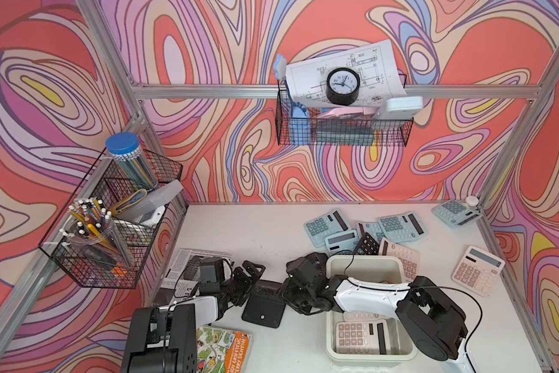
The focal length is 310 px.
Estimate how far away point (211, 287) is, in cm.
75.6
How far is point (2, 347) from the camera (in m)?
0.521
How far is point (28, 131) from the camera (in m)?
0.600
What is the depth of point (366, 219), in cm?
115.6
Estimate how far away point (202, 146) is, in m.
1.067
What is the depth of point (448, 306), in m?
0.565
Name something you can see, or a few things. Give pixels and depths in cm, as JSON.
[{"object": "grey stapler in basket", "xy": [150, 210], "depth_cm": 73.3}, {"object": "black calculator under pile", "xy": [369, 244], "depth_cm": 102.4}, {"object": "blue lid pencil jar", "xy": [125, 146], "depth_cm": 70.1}, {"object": "black round clock", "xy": [343, 83], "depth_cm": 80.0}, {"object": "blue calculator", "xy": [319, 228], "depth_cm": 113.1}, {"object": "white box in basket", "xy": [407, 106], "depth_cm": 71.8}]
